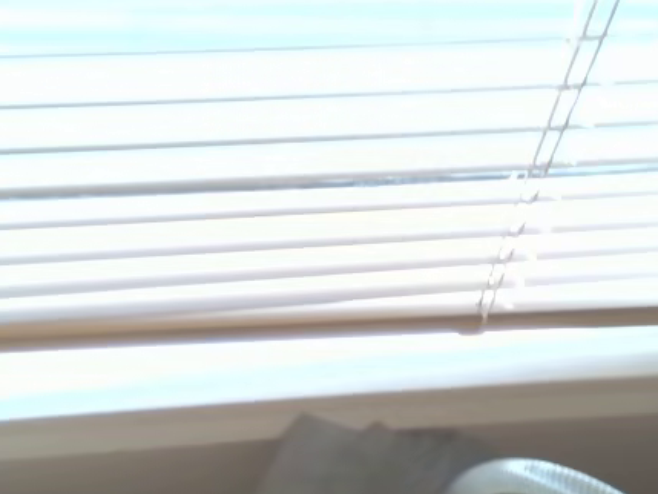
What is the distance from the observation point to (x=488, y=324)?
17.66 inches

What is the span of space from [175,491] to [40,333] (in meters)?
0.122

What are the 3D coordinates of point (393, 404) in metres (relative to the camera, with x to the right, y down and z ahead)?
(0.032, 0.078, 0.458)

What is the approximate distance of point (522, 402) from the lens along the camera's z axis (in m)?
0.467

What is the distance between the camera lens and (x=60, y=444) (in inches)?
17.40

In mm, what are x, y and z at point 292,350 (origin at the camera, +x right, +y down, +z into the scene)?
(-18, 51, 456)

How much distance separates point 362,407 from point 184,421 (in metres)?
0.087

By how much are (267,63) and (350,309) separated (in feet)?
0.414

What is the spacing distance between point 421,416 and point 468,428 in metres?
0.027

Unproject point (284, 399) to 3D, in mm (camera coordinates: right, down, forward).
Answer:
(-22, 74, 447)

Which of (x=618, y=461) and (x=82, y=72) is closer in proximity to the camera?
(x=82, y=72)

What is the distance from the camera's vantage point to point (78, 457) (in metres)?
0.450

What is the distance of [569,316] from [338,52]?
0.179m

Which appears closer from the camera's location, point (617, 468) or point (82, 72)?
point (82, 72)

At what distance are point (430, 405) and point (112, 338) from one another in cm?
16.0

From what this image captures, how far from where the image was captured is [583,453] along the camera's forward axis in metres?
0.500

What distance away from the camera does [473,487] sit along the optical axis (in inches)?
15.12

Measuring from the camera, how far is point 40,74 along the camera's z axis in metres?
0.369

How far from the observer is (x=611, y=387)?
0.466m

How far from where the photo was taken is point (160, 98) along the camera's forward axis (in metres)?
0.382
